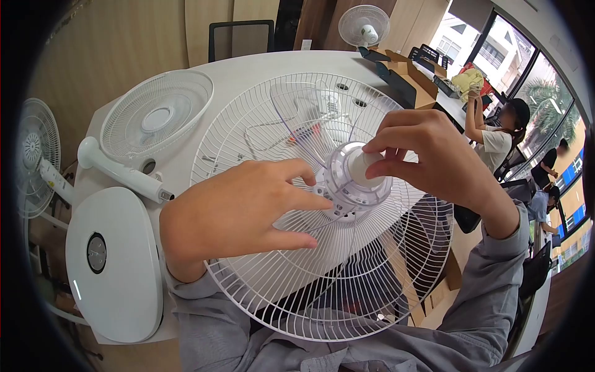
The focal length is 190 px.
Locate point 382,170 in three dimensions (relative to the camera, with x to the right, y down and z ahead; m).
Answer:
(0.079, -0.003, 0.188)

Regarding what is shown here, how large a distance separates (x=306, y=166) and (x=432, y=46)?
458.46 inches

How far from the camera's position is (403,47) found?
2.086 meters

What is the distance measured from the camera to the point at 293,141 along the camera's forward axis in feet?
1.063

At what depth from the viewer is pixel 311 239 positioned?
18.4cm

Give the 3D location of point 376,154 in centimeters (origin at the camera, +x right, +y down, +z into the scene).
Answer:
(7.9, -2.1, 20.8)

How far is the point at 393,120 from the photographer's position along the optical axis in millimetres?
170

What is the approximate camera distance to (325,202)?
203mm

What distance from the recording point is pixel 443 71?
1188mm

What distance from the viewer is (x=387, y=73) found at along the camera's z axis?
706 millimetres

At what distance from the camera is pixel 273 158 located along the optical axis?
29.7 cm

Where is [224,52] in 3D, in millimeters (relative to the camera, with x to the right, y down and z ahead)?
(-703, -1024, 1279)

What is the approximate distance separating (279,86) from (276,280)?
1.247 feet

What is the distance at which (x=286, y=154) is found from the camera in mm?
300
